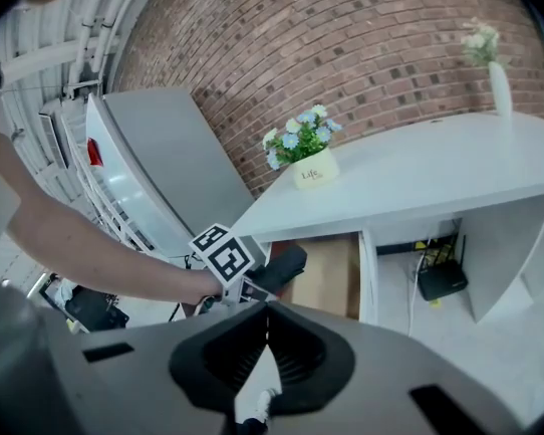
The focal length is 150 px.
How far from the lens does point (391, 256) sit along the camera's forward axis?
822mm

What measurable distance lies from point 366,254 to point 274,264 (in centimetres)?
21.8

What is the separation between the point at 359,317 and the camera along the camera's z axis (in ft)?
0.83

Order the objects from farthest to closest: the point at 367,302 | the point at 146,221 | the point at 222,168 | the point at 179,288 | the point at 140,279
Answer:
the point at 222,168
the point at 146,221
the point at 367,302
the point at 179,288
the point at 140,279

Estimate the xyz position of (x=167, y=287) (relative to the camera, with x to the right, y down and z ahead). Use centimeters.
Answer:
(-15.9, 10.6, 18.9)

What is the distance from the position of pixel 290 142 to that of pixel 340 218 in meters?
0.20

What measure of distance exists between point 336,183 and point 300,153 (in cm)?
11.5

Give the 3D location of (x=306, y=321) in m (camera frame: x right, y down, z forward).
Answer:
(0.019, 0.055, 0.069)

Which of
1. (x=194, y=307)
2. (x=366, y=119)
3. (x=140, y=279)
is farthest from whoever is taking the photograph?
(x=366, y=119)

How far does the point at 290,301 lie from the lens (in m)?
0.46

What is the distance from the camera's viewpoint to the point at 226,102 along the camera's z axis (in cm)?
75.1

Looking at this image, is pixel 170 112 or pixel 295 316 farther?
pixel 170 112

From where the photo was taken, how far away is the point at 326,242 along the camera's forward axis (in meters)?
0.49

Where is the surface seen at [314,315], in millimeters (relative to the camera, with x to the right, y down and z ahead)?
(25, 57, 77)

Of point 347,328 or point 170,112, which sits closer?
point 347,328

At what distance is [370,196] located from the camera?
0.24m

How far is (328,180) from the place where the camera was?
0.36 m

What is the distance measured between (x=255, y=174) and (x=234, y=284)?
2.796 feet

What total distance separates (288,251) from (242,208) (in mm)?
621

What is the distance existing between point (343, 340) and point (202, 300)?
238 millimetres

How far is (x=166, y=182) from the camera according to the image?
553mm

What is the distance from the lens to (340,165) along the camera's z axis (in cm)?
43.8

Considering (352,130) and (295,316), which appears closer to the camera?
(295,316)
